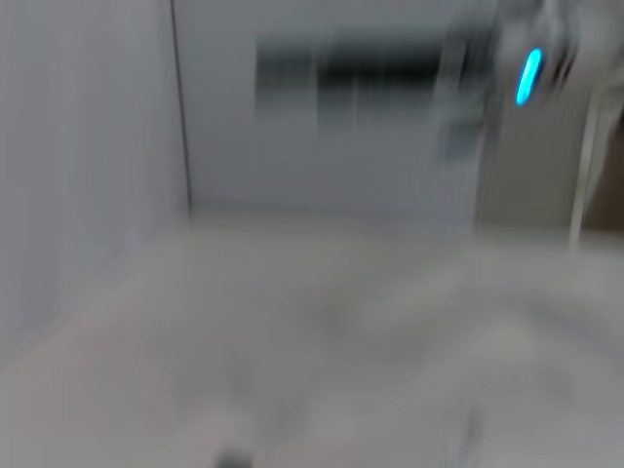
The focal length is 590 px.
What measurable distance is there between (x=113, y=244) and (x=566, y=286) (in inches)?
22.67

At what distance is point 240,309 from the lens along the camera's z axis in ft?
2.226

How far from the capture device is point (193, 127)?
926 mm

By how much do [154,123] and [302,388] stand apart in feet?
1.564

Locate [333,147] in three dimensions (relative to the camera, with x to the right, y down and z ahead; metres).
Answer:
(0.043, -0.134, 0.892)

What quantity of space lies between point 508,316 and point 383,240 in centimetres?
22.8

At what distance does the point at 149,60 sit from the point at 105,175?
0.606ft

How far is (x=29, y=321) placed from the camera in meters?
0.623

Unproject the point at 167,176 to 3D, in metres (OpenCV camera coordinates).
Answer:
(-0.207, -0.090, 0.893)

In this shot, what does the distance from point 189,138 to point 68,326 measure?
1.252 ft

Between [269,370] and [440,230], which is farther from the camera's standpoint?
[440,230]

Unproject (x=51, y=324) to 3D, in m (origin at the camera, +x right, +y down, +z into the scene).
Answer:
(-0.276, 0.095, 0.651)

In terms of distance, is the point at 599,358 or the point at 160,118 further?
the point at 160,118

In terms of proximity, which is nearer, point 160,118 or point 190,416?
point 190,416

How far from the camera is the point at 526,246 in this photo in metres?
0.866

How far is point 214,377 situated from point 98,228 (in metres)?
0.281

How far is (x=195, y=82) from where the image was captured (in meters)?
0.899

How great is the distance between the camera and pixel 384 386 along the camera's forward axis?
0.541 meters

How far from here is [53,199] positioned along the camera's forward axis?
0.645m

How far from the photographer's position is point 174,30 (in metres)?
0.874

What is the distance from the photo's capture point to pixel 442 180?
0.873m
